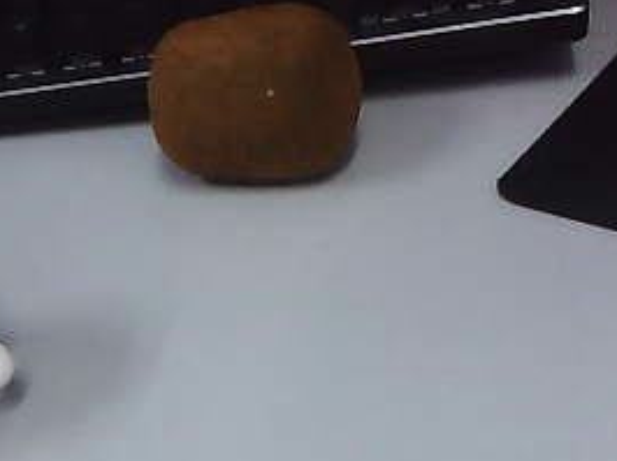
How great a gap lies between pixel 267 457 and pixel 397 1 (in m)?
0.185

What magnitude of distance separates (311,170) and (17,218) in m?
0.108

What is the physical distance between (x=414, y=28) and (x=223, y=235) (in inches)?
3.90

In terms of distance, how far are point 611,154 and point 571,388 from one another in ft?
0.332

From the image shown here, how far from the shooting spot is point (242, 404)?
0.280 metres

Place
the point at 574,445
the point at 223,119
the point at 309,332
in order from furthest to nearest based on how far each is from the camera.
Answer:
the point at 223,119 > the point at 309,332 > the point at 574,445

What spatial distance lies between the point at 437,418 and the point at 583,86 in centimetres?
16.0

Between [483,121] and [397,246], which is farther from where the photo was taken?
[483,121]

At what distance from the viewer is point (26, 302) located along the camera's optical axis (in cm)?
33.2

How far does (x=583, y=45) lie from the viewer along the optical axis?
40.3cm

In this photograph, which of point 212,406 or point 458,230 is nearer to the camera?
point 212,406

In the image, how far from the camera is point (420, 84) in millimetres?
399

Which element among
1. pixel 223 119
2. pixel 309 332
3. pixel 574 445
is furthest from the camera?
pixel 223 119

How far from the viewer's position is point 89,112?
0.420 metres

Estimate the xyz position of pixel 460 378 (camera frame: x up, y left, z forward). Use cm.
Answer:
(-3.9, -3.9, 27.7)

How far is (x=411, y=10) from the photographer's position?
378 mm

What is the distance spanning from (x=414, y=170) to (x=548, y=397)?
0.363 ft

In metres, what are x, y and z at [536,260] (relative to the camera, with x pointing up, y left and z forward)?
(-0.009, -0.065, 0.310)

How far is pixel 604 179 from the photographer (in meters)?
0.333

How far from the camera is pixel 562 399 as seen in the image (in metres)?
0.266

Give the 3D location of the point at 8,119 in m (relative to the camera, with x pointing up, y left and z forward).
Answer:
(0.045, 0.120, 0.420)

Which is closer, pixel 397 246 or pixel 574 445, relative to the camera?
pixel 574 445

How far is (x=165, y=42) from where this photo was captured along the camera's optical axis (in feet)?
1.144
